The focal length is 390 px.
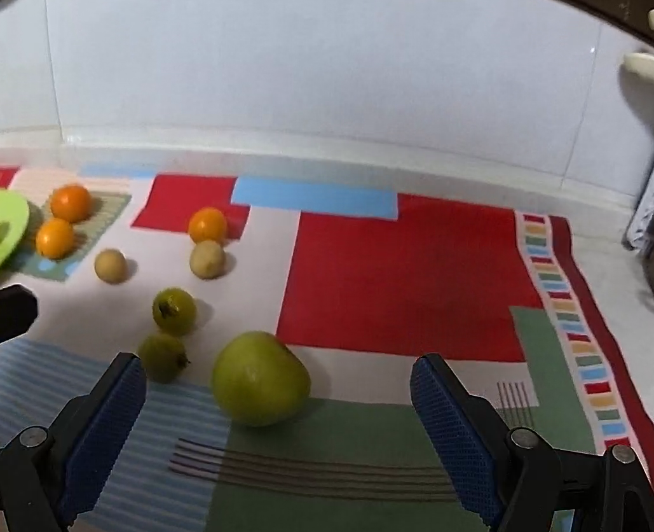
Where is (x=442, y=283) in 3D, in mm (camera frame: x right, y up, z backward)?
(92, -14, -302)

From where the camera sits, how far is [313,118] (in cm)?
36.3

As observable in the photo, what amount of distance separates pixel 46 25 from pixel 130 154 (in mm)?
191

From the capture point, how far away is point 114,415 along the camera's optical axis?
0.271 ft

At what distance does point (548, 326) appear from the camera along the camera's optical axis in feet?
0.907

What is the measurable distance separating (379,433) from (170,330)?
0.457 feet

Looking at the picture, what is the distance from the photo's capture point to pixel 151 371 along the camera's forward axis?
19.9 centimetres

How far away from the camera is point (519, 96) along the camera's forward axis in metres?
0.333

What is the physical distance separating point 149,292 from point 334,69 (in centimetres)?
25.4

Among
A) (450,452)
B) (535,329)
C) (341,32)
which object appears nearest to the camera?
(450,452)

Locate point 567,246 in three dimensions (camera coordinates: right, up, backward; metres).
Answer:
(0.256, 0.017, -0.358)

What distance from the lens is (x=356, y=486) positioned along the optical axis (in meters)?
0.173

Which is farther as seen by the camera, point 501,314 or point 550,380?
point 501,314

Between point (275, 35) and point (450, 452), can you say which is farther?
point (275, 35)

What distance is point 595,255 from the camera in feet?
1.215

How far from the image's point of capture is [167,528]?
0.462 feet

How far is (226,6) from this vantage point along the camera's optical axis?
0.293m

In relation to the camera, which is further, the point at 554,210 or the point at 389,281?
the point at 554,210

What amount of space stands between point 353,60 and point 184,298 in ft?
0.840

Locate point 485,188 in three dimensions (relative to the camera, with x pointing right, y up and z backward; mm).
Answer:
(166, 77, -378)

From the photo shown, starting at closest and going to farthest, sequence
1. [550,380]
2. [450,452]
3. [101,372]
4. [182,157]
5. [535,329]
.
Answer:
[450,452] → [101,372] → [550,380] → [535,329] → [182,157]

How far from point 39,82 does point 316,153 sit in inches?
13.35

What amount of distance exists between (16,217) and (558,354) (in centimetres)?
48.4
